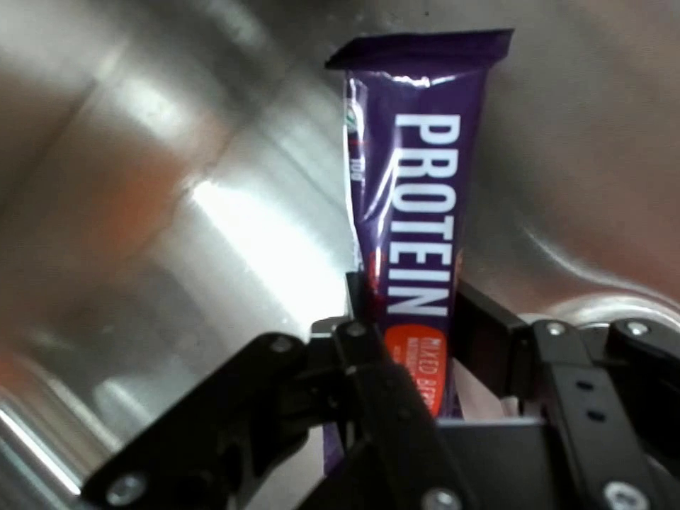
[request] how far between the stainless-steel sink near (x=569, y=134) and the rounded red label near (x=426, y=358)
Measure in centimetres. Reply in plain English.
[reply] About 8.2 cm, straight-line.
[request] Find the real distance, not the image one, between the spot at (x=574, y=213) and the glossy purple-wrapped snack bar near (x=421, y=177). Measure in centimetres. Reply in plain English.
[reply] I get 6.7 cm.
[request] Depth-wise, which is further back, the stainless-steel sink near (x=569, y=134) or the glossy purple-wrapped snack bar near (x=421, y=177)? Reply in plain English.
[reply] The stainless-steel sink sits farther back.
[request] From the camera's point of view, is the rounded red label near (x=426, y=358) or the spot at (x=579, y=341) farther away? Reply in plain English.
[reply] The rounded red label near (x=426, y=358) is further away.
[request] Taking the spot at (x=394, y=420) as the reference, how far behind it is the spot at (x=596, y=316) in depth, in centimetres? Reply in plain English.
[reply] by 8.4 cm
[request] In the actual world, the spot at (x=342, y=107) is how far from the spot at (x=533, y=340), in centimetres? Reply in plain English.
[reply] About 9.5 cm.
[request] Is the spot at (x=342, y=107) in excess of 30 cm from the lens? Return a boolean.
[reply] False
[request] Is the spot at (x=574, y=213) less than 36 cm out from the lens? Return a boolean.
[reply] True
